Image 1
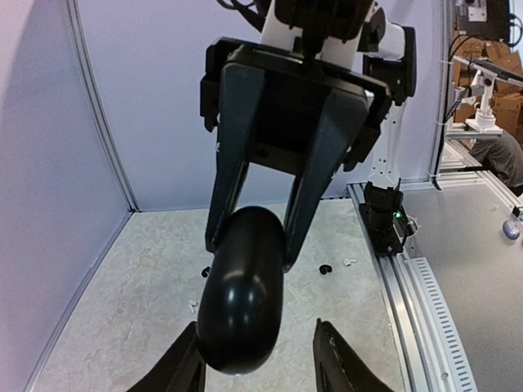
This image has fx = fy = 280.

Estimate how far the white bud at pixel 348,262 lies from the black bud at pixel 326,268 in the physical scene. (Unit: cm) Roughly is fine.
5 cm
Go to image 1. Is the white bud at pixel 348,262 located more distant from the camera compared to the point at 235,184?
yes
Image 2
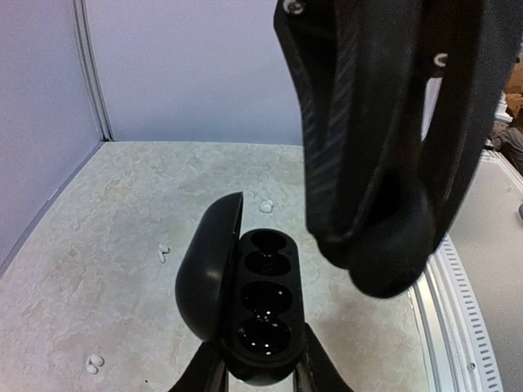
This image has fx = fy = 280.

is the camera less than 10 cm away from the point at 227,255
yes
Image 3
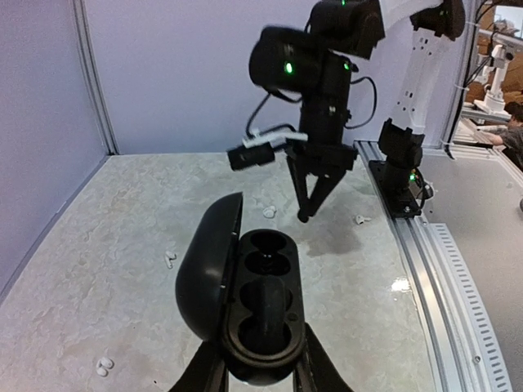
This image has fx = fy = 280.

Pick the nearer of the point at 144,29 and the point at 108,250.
the point at 108,250
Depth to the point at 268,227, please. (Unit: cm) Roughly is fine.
49 cm
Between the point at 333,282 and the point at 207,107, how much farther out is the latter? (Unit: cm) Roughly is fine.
32 cm
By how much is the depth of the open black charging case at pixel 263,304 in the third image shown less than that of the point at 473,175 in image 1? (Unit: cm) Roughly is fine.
71 cm
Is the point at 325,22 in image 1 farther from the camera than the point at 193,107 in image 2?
no
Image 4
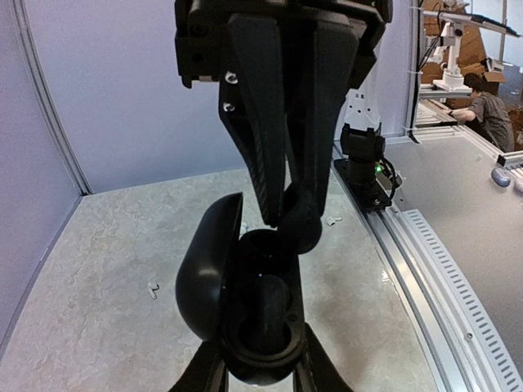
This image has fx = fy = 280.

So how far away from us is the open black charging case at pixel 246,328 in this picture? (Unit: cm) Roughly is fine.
7 cm
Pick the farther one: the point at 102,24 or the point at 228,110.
the point at 102,24
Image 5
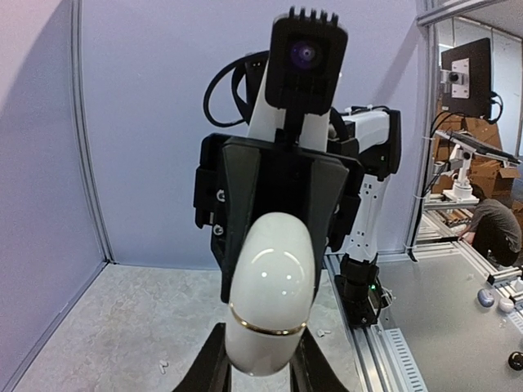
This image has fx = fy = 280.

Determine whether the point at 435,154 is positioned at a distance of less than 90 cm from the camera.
yes
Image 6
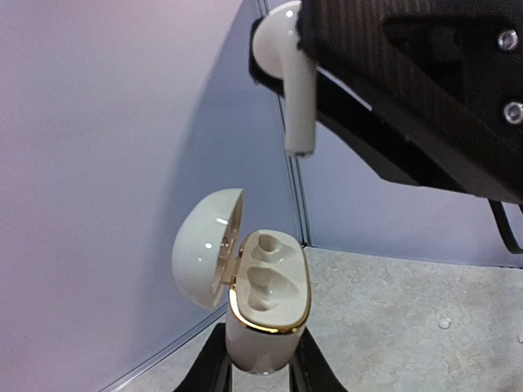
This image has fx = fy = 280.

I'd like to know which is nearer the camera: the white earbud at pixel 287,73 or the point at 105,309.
the white earbud at pixel 287,73
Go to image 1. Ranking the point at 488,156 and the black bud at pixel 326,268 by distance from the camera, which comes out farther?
the point at 488,156
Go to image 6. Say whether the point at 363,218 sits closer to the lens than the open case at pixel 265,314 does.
no
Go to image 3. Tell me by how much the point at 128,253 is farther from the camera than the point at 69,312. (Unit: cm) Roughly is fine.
10 cm
